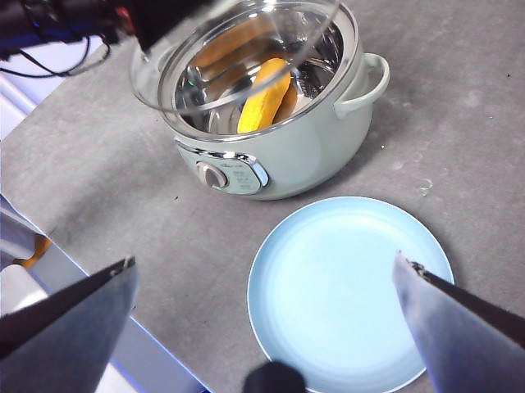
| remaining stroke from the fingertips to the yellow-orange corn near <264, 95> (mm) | 351 |
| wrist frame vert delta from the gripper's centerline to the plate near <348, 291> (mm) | down: 156 |
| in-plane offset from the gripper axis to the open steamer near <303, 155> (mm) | right: 37, down: 27 |
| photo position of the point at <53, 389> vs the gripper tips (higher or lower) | lower |
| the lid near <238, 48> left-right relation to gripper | left |
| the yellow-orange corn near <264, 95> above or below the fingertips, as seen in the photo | above |
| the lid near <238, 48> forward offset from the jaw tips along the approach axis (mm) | 417 |
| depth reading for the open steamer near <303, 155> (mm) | 385 |
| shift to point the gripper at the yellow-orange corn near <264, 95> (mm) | left: 5, up: 23 |
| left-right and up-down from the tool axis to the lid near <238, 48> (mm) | left: 40, up: 76 |
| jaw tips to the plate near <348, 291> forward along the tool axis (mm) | 202 |
